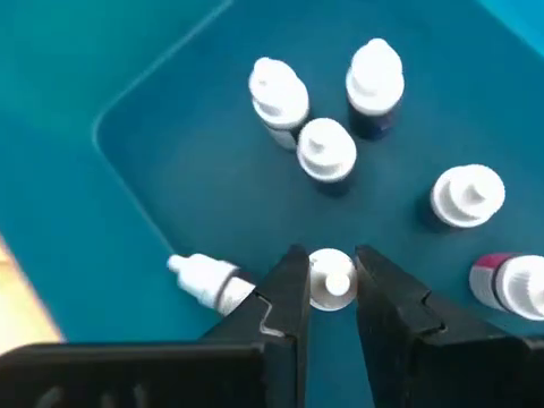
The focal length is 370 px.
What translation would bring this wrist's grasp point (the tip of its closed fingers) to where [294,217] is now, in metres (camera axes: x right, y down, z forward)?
(-0.010, -0.013, 0.041)

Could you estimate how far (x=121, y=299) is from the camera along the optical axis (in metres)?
0.11

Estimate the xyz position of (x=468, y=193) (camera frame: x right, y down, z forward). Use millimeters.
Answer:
(53, -3, 96)

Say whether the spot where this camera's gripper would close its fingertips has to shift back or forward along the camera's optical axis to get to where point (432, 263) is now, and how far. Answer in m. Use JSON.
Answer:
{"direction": "forward", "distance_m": 0.027}

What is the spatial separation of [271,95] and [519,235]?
0.10m

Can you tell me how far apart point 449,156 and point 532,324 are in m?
0.07

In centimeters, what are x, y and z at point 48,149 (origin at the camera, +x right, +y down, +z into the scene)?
(-8.2, -2.0, 14.2)

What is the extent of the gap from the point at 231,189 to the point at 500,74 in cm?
11.8

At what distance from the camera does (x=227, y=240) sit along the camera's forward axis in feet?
0.50

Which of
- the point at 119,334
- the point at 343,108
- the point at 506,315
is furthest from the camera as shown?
the point at 343,108

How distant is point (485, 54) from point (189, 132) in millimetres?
127

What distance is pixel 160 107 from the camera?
0.17 m

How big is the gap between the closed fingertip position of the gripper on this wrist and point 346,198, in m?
0.04

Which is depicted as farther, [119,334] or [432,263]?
[432,263]

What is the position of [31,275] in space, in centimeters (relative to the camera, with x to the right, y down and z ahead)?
(-5.8, 1.7, 9.4)

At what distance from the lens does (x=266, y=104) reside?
11.5cm

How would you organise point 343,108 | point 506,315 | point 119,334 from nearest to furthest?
point 119,334
point 506,315
point 343,108

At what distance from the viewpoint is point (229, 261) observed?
15.1 centimetres

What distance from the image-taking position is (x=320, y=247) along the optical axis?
145 mm

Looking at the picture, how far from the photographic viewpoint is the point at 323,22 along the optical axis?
159 mm

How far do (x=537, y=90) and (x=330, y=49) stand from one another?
8.4 cm

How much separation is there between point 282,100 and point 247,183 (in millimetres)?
48

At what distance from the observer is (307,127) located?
0.11 metres

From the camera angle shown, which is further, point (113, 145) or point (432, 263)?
point (113, 145)

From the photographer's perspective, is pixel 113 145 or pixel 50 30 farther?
pixel 113 145

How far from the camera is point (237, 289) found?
13.4 cm

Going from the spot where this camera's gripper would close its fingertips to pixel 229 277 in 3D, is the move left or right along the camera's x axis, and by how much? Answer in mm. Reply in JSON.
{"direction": "left", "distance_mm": 35}
